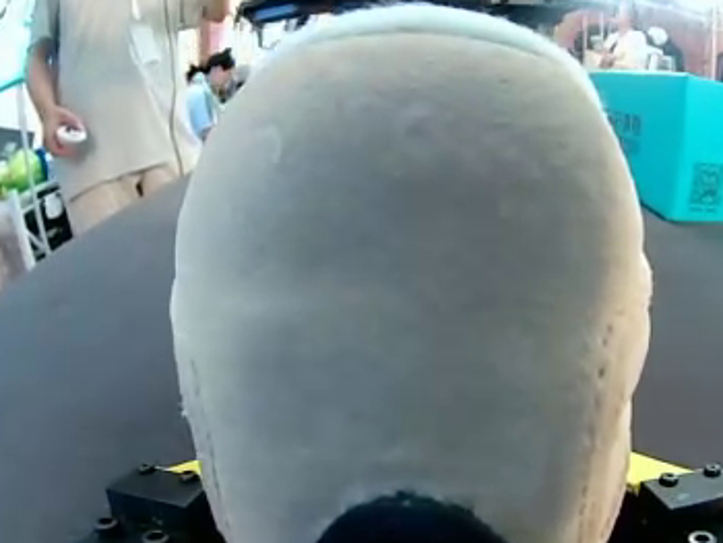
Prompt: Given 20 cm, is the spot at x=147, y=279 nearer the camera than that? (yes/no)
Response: No

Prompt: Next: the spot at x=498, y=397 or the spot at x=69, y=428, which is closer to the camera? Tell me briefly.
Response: Looks like the spot at x=498, y=397.

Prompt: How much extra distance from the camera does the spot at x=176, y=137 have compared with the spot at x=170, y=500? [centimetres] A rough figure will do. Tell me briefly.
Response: Roughly 90 cm.

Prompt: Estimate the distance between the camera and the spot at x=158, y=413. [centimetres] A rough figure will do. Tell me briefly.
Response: It's roughly 17 cm from the lens.

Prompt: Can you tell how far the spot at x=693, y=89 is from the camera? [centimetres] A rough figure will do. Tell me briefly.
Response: The depth is 27 cm.

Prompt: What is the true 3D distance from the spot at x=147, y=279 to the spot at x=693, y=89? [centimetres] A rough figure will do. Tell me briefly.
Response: Just about 47 cm.

